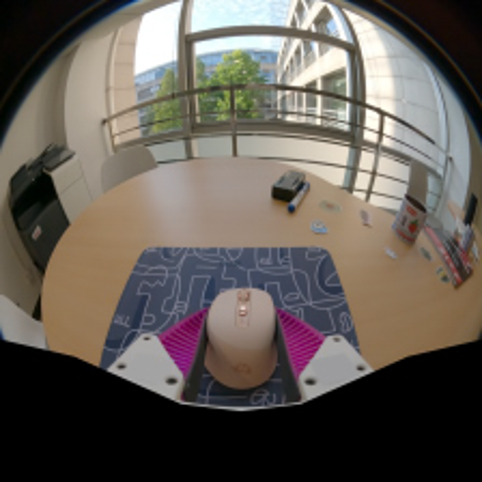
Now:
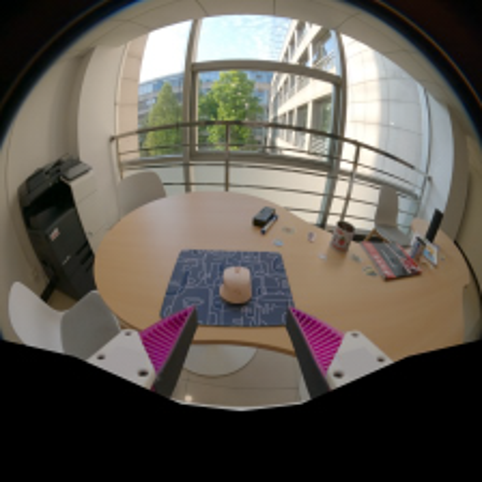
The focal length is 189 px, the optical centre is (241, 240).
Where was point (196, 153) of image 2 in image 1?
[198, 125]
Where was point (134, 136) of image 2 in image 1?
[127, 115]
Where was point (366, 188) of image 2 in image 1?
[394, 162]
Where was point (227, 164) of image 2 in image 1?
[234, 134]
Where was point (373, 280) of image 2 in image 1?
[447, 288]
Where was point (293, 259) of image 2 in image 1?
[351, 260]
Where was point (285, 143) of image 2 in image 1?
[298, 109]
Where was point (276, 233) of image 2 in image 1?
[312, 211]
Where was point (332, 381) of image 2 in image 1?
on the gripper
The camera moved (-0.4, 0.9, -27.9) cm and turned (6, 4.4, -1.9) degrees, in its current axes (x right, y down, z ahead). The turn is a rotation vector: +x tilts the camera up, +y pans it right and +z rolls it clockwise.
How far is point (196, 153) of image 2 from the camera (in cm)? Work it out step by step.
Same point in image 1: (198, 125)
Lens distortion: too large to triangulate
Depth ≈ 177.6 cm
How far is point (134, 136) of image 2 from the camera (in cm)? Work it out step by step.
Same point in image 1: (127, 115)
Lens distortion: too large to triangulate
Depth ≈ 160.3 cm
